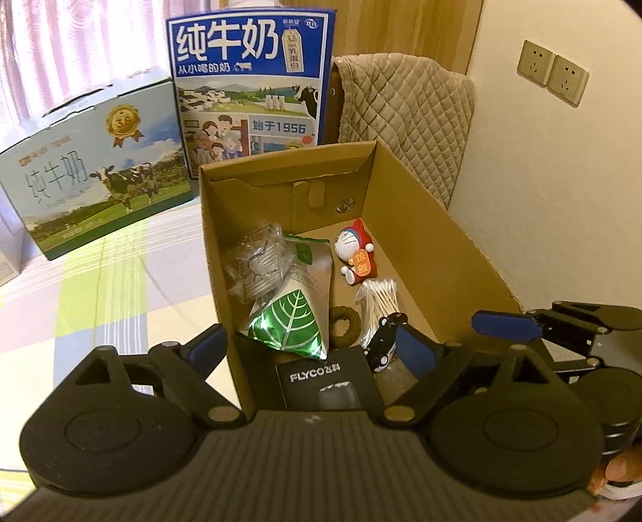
The actual distance between the spot at pixel 487,96 and the spot at pixel 342,346 is close to 692 millimeters.
Between the spot at pixel 342,346 and the spot at pixel 291,206, the one more in the foreground is the spot at pixel 342,346.
The camera's distance to the spot at pixel 487,96 is greater than its distance to the spot at pixel 122,295 by 248 millimeters.
Between the spot at pixel 443,15 and the spot at pixel 490,459, the distance is 743 millimeters.
The range from the camera to the spot at pixel 443,15 is 451 millimeters.
